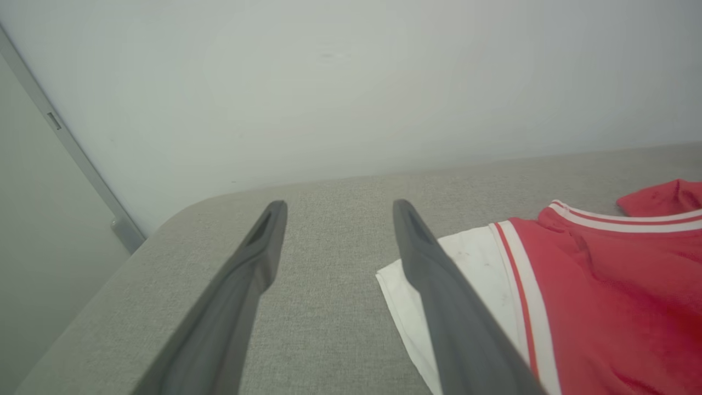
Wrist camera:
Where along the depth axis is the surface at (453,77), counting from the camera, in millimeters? Roughly 473 millimeters
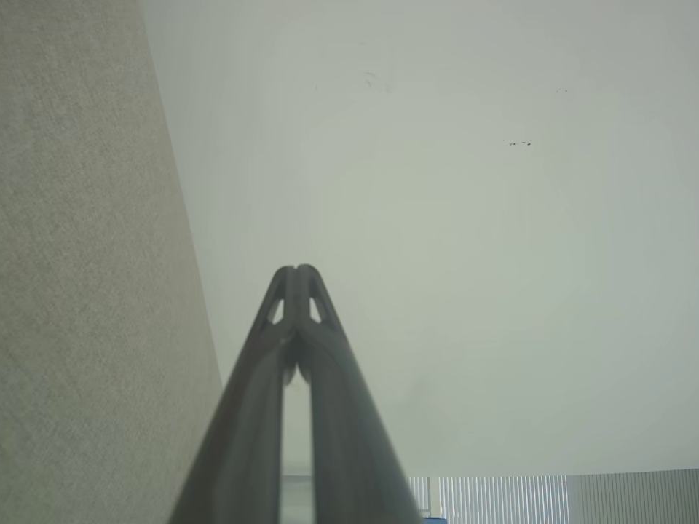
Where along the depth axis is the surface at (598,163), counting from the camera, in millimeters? Roughly 550 millimeters
